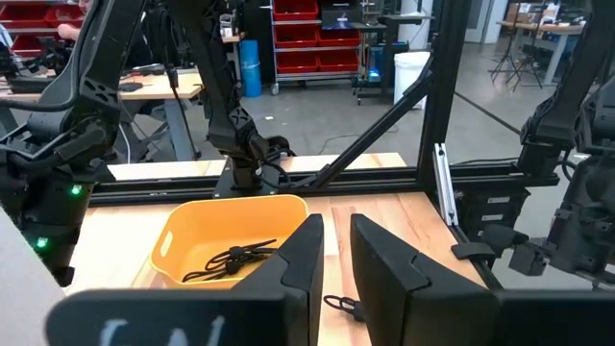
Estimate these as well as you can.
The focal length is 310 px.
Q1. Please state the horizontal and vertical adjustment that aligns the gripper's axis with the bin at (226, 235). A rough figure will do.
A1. Left by 0.15 meters, down by 0.21 meters.

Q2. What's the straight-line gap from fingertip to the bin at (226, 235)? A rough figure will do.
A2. About 0.44 meters.

